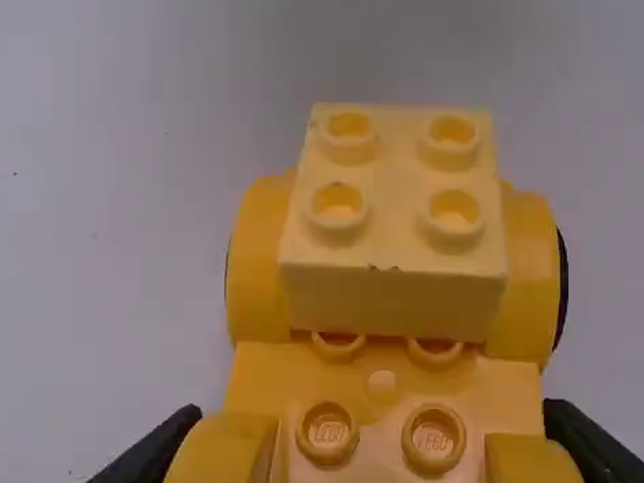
Input: Tell me whether the point at (x=63, y=96) is closer to the camera than the point at (x=221, y=476). Answer yes or no.
Output: no
Input: Does the point at (x=217, y=376) lie farther from the camera than the block near (x=393, y=301)? Answer yes or no.
Output: yes
Input: Which is farther from the spot the photo was taken from, the point at (x=221, y=128) or the point at (x=371, y=124)?
Output: the point at (x=221, y=128)
Input: What is the true 3D distance from the block near (x=393, y=301) to the point at (x=371, y=124)? No need to be exact.
Output: 28 millimetres
Input: Depth estimate for the point at (x=293, y=133), please. No need to be exact.
Output: 145 millimetres
